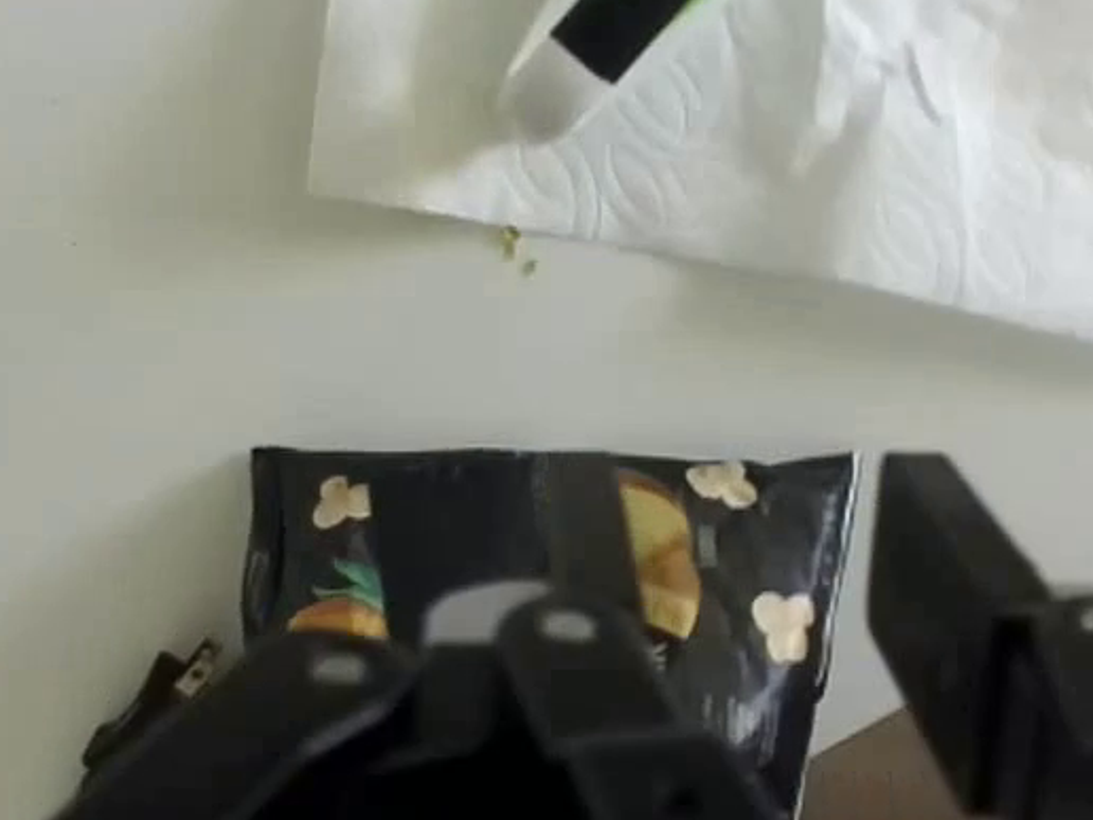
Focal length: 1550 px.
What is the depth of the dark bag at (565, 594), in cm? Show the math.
Physical size: about 16.6 cm
Edge pixels: (243, 546), (826, 634)
Apparent size = sqrt((826 - 243)^2 + (634 - 546)^2) = 590 px
Distance from the camera = focal length * physical size / apparent size = 1550 * 16.6 / 590 = 43.6 cm
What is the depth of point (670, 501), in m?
0.444
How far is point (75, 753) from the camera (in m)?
0.484
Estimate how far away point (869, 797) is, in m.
0.467
